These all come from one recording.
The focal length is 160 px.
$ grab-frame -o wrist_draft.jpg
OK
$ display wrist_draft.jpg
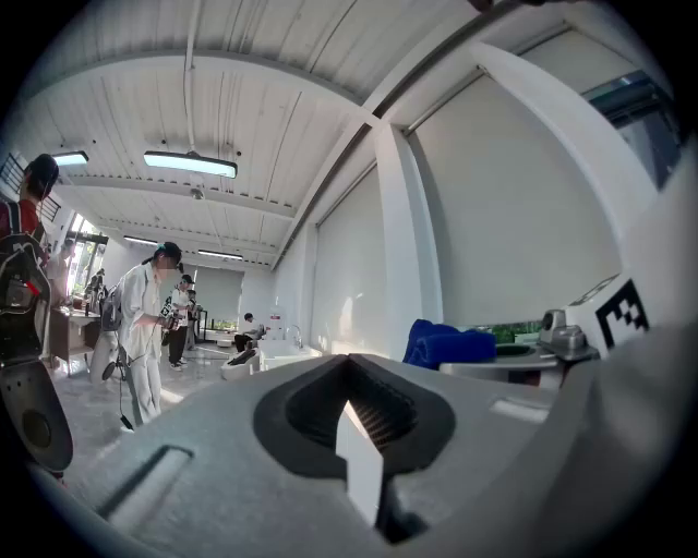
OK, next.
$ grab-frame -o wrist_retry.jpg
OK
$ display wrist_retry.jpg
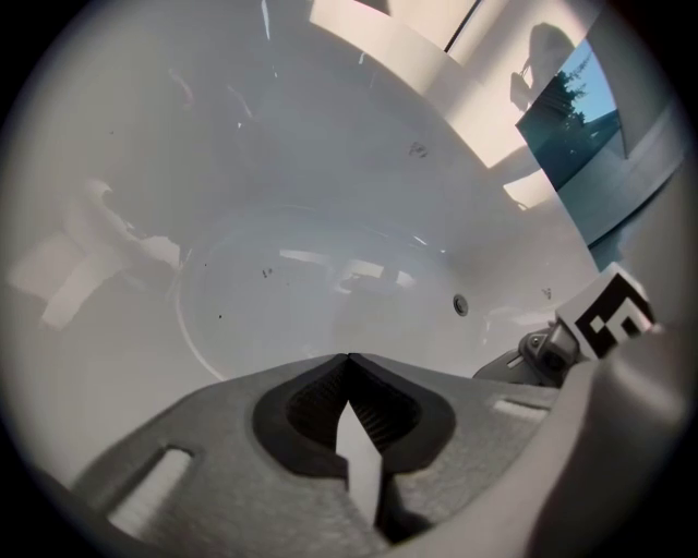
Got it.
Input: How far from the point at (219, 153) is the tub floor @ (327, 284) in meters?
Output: 0.32 m
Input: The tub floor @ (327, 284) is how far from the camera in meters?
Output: 0.32 m
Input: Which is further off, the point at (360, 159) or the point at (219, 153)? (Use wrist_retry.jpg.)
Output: the point at (360, 159)
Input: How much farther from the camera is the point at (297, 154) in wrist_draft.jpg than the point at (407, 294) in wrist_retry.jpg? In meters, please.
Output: 1.26 m
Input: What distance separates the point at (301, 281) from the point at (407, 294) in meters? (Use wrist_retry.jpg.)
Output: 0.25 m
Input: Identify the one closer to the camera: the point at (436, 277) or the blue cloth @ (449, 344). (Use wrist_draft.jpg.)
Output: the blue cloth @ (449, 344)
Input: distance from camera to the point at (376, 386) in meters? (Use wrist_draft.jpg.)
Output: 0.07 m
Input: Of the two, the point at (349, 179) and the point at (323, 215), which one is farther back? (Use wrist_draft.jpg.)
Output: the point at (323, 215)
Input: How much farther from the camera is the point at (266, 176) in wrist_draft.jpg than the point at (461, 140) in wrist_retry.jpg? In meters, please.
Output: 1.67 m
